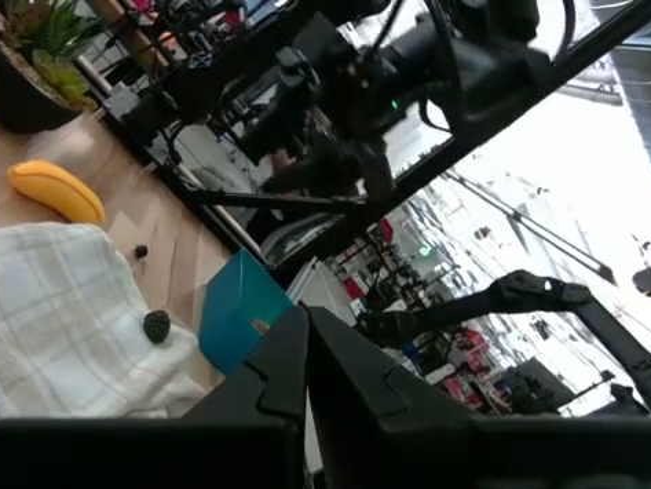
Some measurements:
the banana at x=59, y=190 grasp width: 3.5 centimetres
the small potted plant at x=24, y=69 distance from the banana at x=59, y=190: 12.5 centimetres
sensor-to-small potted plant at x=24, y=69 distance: 41.8 centimetres
